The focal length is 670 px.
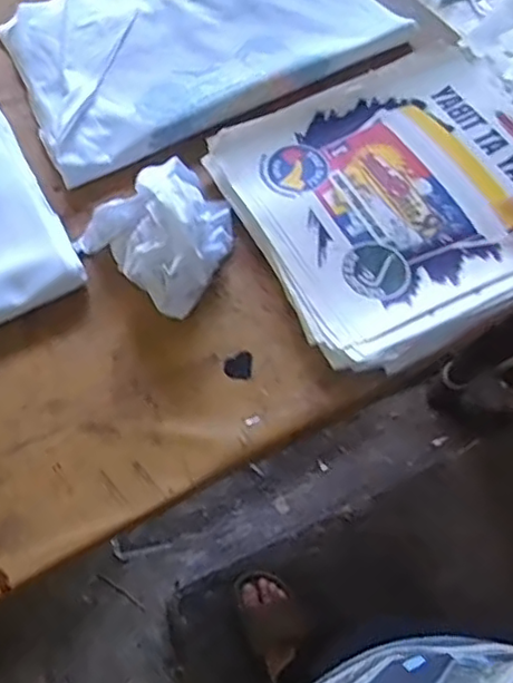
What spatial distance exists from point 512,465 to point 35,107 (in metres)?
1.093

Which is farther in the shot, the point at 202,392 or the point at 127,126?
the point at 127,126

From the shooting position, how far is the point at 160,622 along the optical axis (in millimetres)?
1309

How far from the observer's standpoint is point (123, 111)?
86.8 cm

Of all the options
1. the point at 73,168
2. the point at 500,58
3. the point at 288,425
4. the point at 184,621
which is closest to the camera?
the point at 288,425

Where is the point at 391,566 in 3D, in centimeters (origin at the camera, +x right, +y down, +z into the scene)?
(23.2, 38.9, 132.2)

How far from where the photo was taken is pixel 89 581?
52.81 inches

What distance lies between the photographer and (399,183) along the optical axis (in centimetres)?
83.2

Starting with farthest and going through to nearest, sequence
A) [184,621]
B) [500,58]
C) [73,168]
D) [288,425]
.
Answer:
[184,621] → [500,58] → [73,168] → [288,425]

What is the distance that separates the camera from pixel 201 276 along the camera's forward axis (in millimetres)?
776

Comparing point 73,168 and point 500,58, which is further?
point 500,58

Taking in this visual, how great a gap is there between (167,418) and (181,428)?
0.018m

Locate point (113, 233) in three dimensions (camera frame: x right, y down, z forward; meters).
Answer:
(-0.176, -0.134, 0.798)

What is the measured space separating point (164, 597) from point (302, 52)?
1.004m

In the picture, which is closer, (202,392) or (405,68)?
(202,392)

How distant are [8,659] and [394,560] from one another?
0.715m

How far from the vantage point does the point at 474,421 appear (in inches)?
56.96

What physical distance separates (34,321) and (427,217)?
48.1 cm

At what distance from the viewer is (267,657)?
1.244 metres

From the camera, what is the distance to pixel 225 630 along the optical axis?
1.280m

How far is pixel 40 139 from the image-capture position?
2.851 ft

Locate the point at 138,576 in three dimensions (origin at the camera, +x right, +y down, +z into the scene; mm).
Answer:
(-233, 443, 1357)

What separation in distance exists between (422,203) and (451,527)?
2.475 ft
